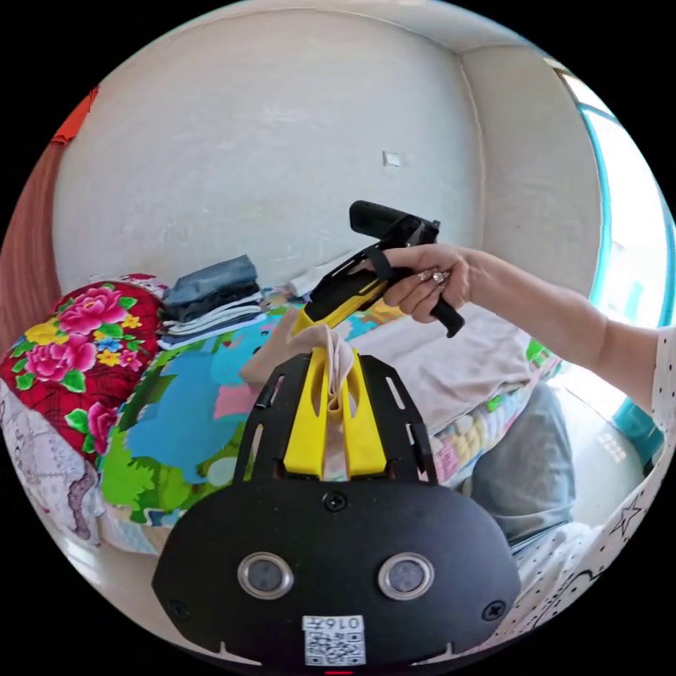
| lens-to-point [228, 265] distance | 71.9 cm. |
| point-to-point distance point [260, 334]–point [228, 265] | 38.0 cm. |
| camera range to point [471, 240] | 143.4 cm. |
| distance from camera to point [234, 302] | 63.5 cm. |
